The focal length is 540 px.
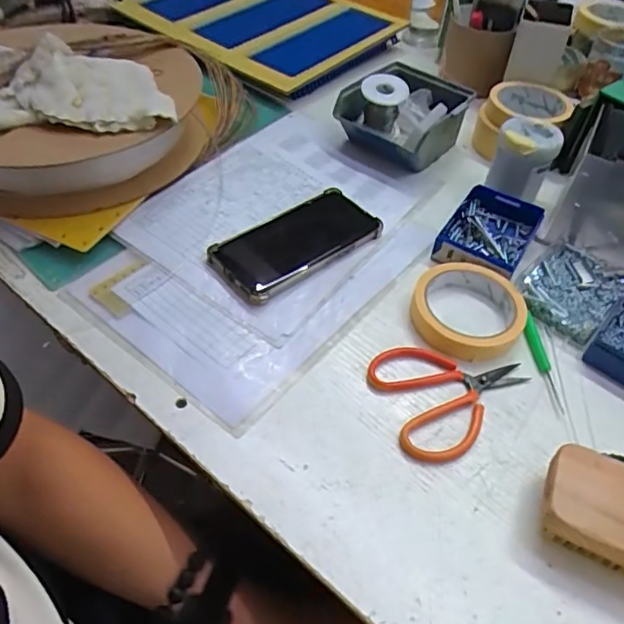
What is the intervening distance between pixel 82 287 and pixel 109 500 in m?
0.20

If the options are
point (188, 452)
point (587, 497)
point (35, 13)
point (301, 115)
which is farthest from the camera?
point (35, 13)

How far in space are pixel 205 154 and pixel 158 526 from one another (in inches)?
16.79

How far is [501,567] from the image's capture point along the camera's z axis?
347mm

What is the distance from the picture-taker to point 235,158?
63.1 centimetres

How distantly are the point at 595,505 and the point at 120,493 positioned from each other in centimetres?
32.4

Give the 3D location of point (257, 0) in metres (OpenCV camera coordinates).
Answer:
(-0.102, -0.583, 1.014)

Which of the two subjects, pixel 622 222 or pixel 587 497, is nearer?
pixel 587 497

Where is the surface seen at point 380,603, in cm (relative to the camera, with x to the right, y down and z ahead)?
(4.2, 17.7, 33.0)

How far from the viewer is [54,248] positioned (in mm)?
516

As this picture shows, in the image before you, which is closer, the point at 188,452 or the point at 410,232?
the point at 188,452

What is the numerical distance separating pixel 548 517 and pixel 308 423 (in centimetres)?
17.2

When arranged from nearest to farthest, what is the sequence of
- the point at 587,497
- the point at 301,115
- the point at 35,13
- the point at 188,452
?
the point at 587,497 → the point at 188,452 → the point at 301,115 → the point at 35,13

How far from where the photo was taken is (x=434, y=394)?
1.418 feet

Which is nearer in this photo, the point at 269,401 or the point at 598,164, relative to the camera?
the point at 269,401

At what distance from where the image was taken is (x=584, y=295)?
0.50 m

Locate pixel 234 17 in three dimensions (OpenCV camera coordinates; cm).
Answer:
(-14.6, -55.3, 101.9)

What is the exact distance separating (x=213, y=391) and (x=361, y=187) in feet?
1.04

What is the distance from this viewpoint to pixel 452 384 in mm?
438

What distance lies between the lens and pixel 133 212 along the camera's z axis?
552 mm

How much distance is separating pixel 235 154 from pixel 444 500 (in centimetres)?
44.7

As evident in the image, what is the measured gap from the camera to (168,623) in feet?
1.34

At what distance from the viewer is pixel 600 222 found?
1.773ft
